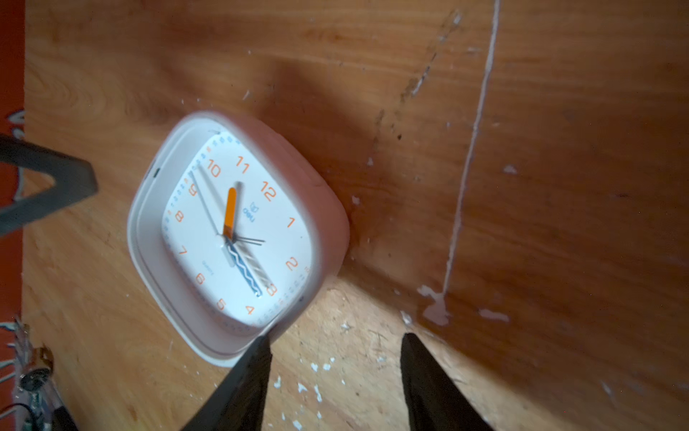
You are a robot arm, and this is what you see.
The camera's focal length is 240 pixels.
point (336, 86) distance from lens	123 millimeters.
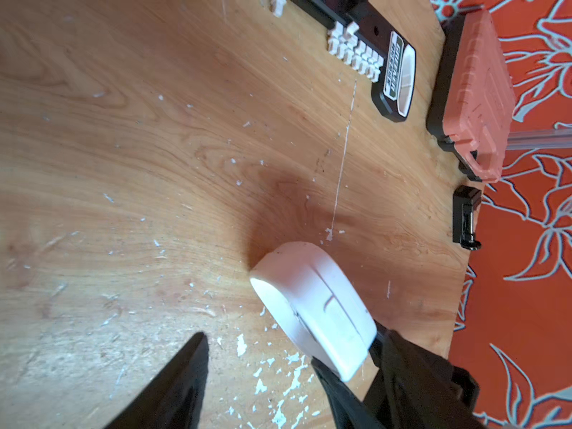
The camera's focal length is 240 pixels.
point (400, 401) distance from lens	83 millimeters.
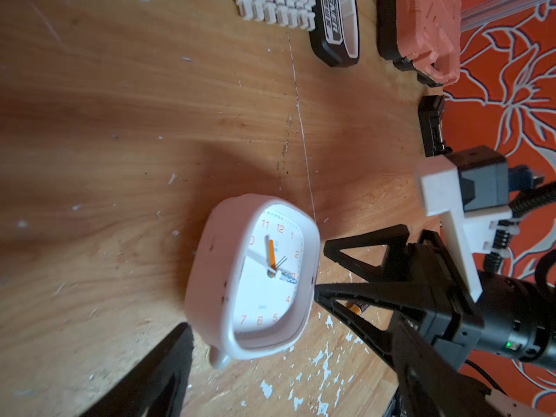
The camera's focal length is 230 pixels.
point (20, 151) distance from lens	106 millimeters.
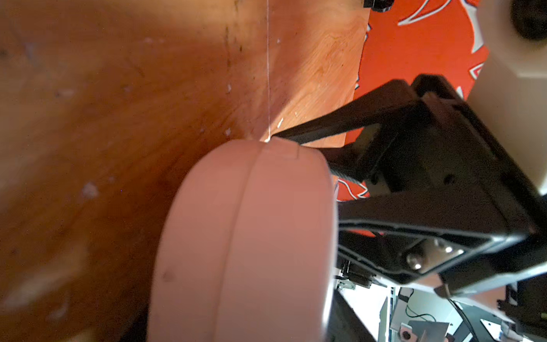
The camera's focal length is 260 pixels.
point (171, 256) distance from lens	64 millimeters.
